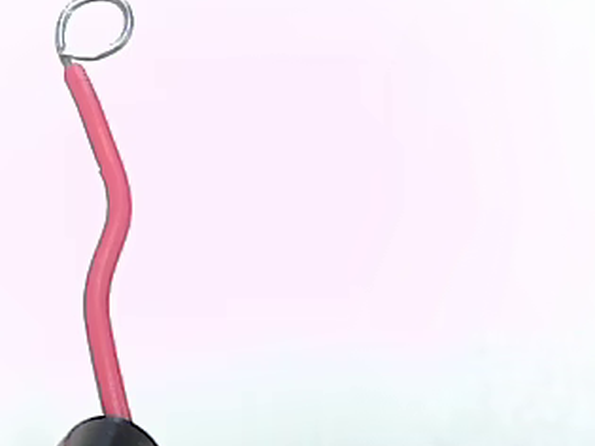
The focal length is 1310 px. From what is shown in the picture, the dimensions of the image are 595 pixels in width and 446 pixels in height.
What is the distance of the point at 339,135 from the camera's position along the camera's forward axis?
254 millimetres

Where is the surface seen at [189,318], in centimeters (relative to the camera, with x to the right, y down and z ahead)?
(-2.0, 1.7, 23.9)

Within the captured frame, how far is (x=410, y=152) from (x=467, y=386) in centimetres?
4.8

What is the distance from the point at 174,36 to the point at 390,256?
0.210 ft

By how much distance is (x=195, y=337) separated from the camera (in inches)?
9.33

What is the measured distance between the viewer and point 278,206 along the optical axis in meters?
0.248

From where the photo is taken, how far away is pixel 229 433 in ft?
0.752

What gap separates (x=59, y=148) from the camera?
25.3 centimetres

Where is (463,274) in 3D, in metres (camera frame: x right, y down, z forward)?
(0.031, 0.010, 0.242)

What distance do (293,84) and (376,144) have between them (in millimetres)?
21

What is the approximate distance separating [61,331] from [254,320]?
36 millimetres

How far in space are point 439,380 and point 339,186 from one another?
1.69 inches

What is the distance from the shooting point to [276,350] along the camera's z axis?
23.6 cm

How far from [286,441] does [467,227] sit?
2.11 inches

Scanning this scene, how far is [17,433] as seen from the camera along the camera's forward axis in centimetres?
22.9

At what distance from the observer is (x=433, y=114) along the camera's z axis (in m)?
0.256

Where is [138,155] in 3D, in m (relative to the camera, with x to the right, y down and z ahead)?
(-0.031, -0.013, 0.252)

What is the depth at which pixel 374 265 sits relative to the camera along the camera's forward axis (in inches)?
9.56
